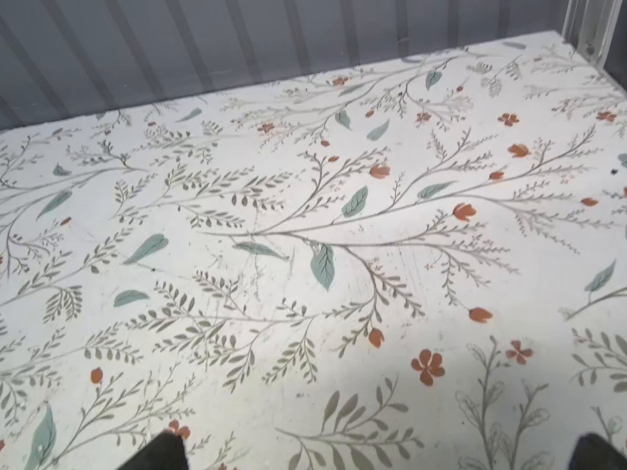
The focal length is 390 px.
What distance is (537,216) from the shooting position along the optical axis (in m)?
0.232

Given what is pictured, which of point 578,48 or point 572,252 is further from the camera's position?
point 578,48

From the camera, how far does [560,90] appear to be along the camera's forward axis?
0.310m

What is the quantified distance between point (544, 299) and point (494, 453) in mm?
82

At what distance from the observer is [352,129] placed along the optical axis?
1.120ft

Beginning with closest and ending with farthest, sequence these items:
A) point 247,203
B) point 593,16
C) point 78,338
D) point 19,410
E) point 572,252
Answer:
point 572,252 < point 19,410 < point 78,338 < point 247,203 < point 593,16

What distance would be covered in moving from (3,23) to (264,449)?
0.473 meters

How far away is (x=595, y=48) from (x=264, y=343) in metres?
0.443

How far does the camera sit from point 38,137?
1.473ft

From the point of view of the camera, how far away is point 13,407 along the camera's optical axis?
0.241 meters

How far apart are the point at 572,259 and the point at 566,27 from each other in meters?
0.330

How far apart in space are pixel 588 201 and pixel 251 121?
0.956 ft

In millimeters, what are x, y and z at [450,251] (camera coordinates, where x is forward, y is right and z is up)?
(233, 86, -10)

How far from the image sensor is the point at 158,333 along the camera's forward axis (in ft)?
0.818

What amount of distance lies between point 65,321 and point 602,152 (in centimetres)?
37.3

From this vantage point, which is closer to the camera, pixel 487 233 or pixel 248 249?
pixel 487 233

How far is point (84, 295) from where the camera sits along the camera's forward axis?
28.5 cm

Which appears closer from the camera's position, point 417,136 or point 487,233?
point 487,233

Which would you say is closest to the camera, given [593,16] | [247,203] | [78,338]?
[78,338]

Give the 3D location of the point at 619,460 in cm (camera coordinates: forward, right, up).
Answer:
(7.2, 6.3, -4.4)

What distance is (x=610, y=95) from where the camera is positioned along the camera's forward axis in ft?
0.953

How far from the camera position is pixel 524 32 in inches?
16.17

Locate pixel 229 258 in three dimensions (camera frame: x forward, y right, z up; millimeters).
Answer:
(275, -53, -15)
